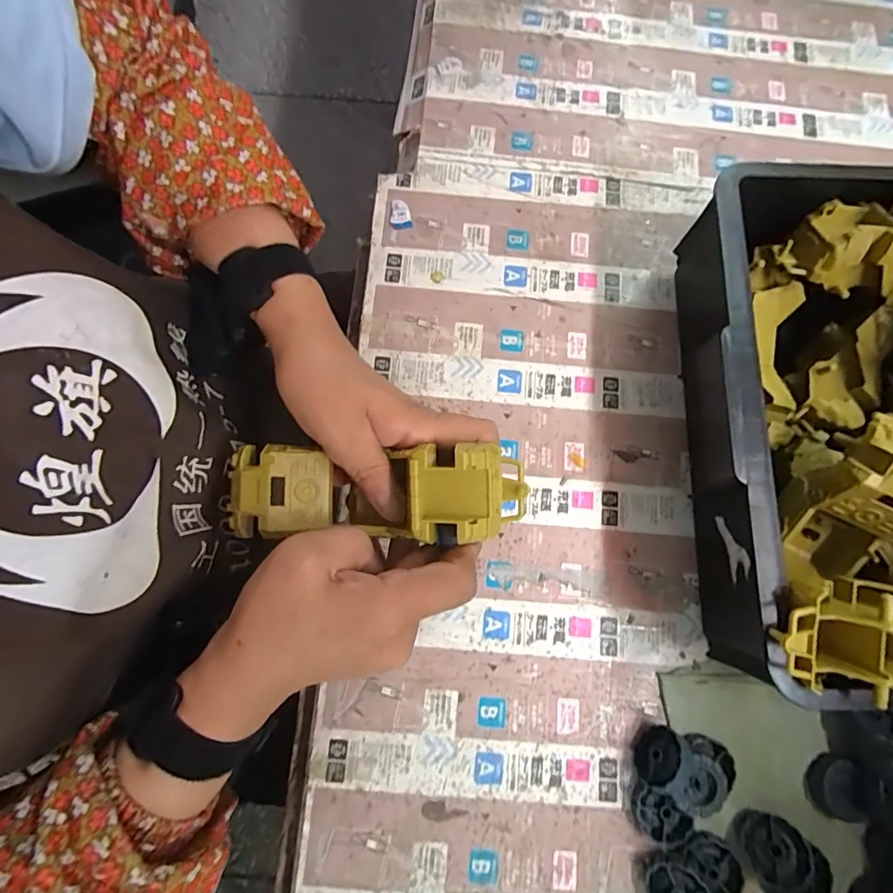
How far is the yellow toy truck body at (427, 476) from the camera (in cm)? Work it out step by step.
Endpoints: (229, 496), (527, 496)
Actual span ≈ 17.3 cm
Span in the image = 527 - 229 = 298 px
Focal length ≈ 480 px
Depth = focal length * actual span / span in the image = 480 * 17.3 / 298 = 27.9 cm
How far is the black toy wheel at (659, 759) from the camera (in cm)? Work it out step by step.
Endpoints: (656, 724), (656, 787)
Actual span ≈ 4.3 cm
Span in the image = 787 - 724 = 63 px
Depth = focal length * actual span / span in the image = 480 * 4.3 / 63 = 32.8 cm
